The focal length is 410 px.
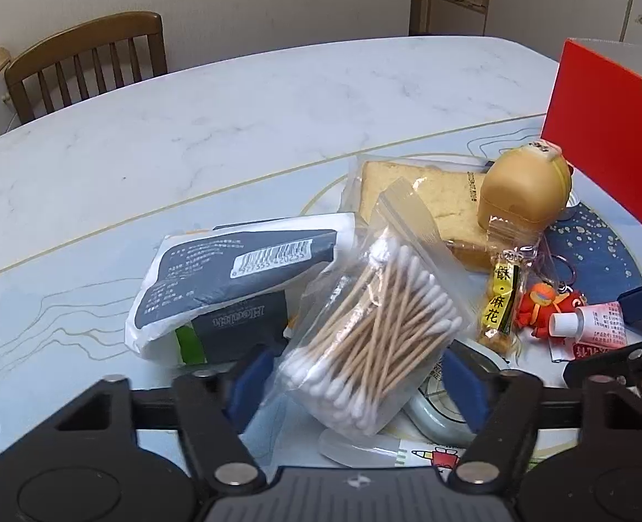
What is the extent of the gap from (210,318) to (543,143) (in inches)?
8.06

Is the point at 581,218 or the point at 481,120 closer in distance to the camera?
the point at 581,218

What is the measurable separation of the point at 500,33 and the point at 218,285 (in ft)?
9.096

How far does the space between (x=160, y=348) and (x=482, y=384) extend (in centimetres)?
13.1

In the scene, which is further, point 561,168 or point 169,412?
point 561,168

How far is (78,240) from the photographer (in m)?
0.274

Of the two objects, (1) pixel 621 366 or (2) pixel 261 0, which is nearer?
(1) pixel 621 366

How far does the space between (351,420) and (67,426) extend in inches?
3.82

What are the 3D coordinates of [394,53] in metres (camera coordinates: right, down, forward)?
(0.099, -0.294, 0.521)

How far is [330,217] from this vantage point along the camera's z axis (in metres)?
0.206

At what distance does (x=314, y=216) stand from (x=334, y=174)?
0.116 metres

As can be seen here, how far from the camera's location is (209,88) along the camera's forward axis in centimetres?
45.1

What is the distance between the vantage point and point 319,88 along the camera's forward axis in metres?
0.433

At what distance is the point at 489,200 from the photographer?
0.209 metres

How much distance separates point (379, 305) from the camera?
153 mm

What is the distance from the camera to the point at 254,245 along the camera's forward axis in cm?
17.9

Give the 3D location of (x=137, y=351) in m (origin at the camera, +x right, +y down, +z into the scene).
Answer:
(-0.078, 0.038, 0.159)

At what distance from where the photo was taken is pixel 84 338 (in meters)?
0.215

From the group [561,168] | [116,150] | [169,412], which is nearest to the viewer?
[169,412]

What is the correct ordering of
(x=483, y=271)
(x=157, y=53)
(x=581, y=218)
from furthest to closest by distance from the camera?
(x=157, y=53)
(x=581, y=218)
(x=483, y=271)

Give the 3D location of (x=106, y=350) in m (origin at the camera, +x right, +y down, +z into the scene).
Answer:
(-0.123, 0.051, 0.209)

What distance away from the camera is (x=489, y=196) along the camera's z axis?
208 mm

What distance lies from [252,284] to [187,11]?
113.5 centimetres
